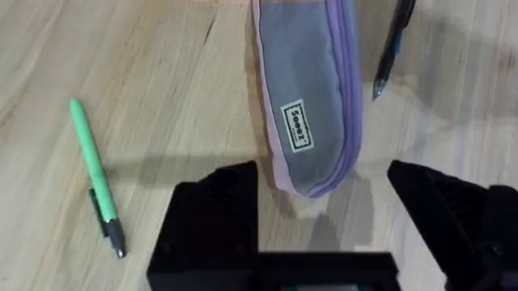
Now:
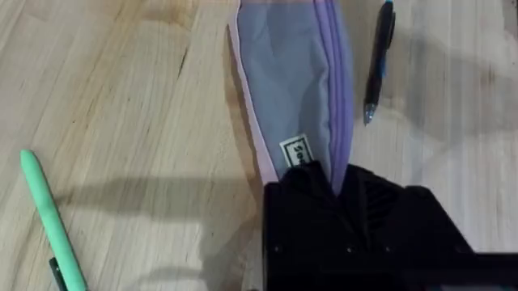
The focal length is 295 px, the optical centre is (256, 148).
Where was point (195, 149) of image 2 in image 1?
[214, 109]
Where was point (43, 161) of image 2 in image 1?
[88, 109]
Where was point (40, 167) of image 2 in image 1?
[85, 114]
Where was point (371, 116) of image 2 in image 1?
[379, 92]
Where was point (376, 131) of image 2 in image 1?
[384, 106]
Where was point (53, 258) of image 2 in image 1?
[93, 188]
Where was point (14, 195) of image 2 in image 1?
[65, 135]
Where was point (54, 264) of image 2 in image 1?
[93, 194]
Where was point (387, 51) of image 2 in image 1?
[403, 30]
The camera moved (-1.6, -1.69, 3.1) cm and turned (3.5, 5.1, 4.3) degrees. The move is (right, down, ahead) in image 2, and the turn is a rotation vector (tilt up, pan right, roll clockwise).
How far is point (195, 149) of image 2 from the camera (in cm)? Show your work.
Same point in image 1: (214, 109)
Lens distortion: small
Without the rotation = (214, 109) rotated by (-3.5, -5.1, -4.3) degrees = (185, 131)
Parallax in y = 131 − 149 = -18 px
Pixels from centre = 131 − 148 = -17 px
Depth = (focal length × move down − pixels from centre × move ahead) ÷ parallax = (295 × (-1.69) − (-17) × 3.1) ÷ (-18) = (-498.55 − (-52.7)) ÷ (-18) = -445.85 ÷ (-18) = 24.8 cm
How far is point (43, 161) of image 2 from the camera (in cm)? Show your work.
Same point in image 1: (88, 109)
Lens distortion: small
Without the rotation = (88, 109) rotated by (-3.5, -5.1, -4.3) degrees = (50, 140)
Parallax in y = 140 − 161 = -21 px
Pixels from centre = 140 − 148 = -8 px
Depth = (focal length × move down − pixels from centre × move ahead) ÷ parallax = (295 × (-1.69) − (-8) × 3.1) ÷ (-21) = (-498.55 − (-24.8)) ÷ (-21) = -473.75 ÷ (-21) = 22.6 cm
